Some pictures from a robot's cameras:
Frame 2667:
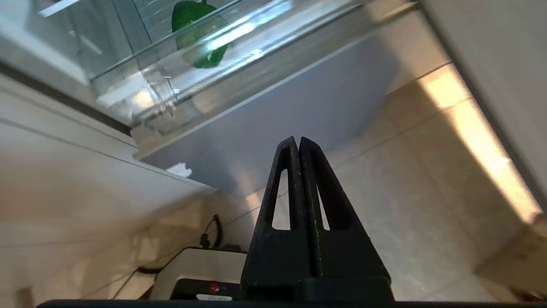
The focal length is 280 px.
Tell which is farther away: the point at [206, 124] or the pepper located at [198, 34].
The point at [206, 124] is further away.
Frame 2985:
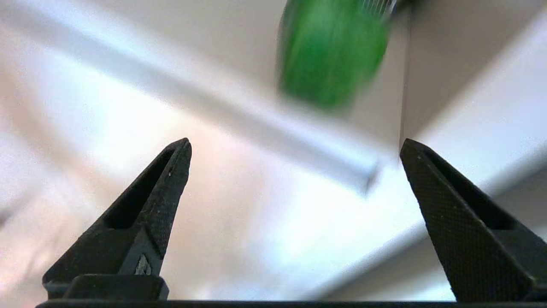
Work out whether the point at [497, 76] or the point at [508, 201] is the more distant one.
The point at [508, 201], I'd say.
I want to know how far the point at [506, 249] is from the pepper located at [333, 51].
roughly 6 inches
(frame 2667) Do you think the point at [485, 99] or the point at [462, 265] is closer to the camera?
The point at [485, 99] sits closer.
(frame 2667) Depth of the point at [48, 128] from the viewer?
17 inches or so.
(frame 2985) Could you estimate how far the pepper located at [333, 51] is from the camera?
The depth is 7 inches.
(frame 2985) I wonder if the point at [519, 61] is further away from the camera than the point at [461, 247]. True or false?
True.
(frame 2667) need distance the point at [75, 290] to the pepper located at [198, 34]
That's roughly 55 inches.
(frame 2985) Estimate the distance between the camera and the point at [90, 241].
The point at [90, 241] sits about 3 inches away.
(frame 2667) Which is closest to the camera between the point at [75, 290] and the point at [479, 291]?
The point at [479, 291] is in front.
